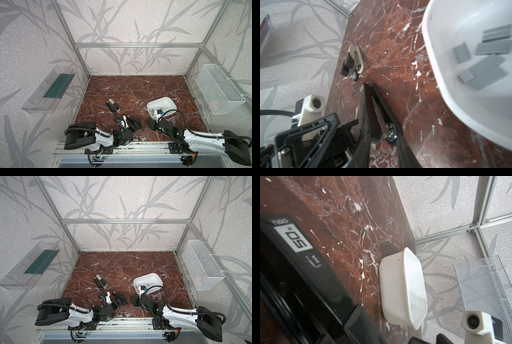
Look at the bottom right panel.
Along the hand's own axes, what displacement gets it to the opened black stapler at [299, 276]?
left 56 mm / up 47 mm / forward 13 mm

